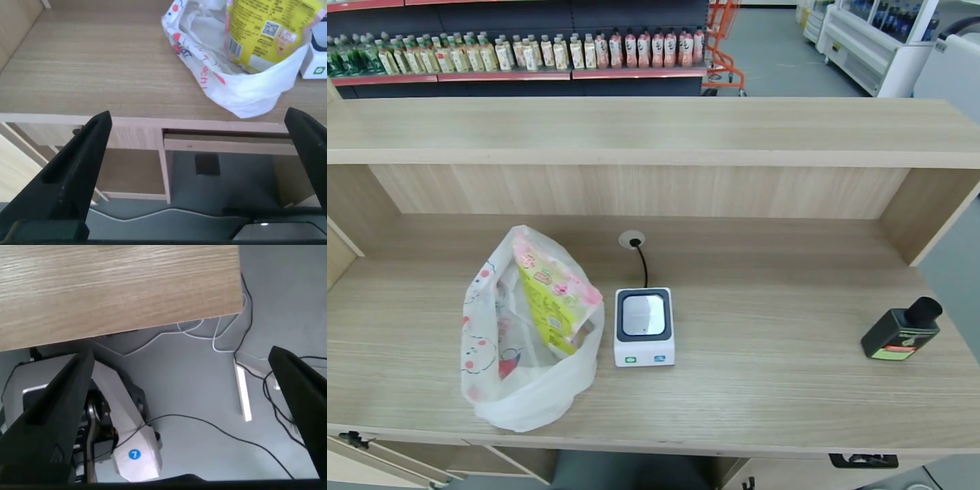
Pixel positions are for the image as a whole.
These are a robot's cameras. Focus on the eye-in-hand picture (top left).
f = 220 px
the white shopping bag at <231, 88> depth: 12.8 inches.
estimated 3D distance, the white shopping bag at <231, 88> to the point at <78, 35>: 14.4 inches.
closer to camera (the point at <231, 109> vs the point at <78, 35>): The point at <231, 109>.
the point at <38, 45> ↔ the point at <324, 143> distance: 21.5 inches.
